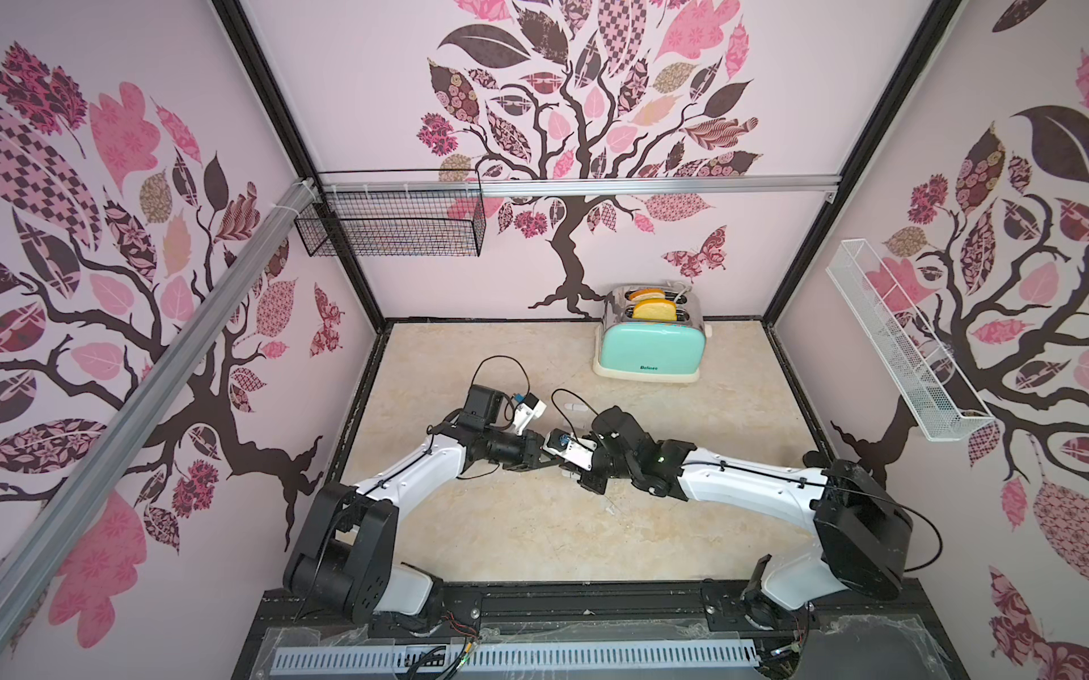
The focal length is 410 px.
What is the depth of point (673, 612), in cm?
76.4
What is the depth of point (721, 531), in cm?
84.8
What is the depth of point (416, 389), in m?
1.088
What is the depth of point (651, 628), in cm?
74.0
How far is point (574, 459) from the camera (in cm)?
72.1
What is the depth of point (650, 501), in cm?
88.8
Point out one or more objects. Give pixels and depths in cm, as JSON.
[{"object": "mint green toaster", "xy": [646, 335], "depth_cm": 97.1}, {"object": "black base rail", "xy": [598, 616], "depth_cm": 75.4}, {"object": "white slotted cable duct", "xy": [702, 651], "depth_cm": 71.6}]
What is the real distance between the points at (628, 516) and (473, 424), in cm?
40.5
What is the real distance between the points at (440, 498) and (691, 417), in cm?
62.5
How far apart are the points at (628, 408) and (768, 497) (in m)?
0.551
